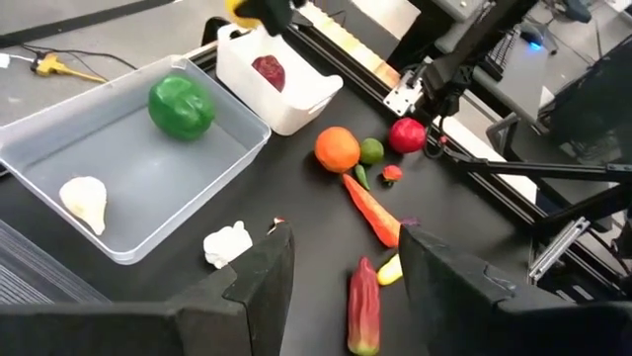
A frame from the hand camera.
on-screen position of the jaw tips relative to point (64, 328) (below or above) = above
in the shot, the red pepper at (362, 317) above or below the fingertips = below
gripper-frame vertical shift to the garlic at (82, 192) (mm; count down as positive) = 75
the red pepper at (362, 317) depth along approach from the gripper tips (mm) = 229
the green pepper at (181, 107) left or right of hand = left
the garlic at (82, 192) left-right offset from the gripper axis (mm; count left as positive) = 270
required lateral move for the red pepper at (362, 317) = right
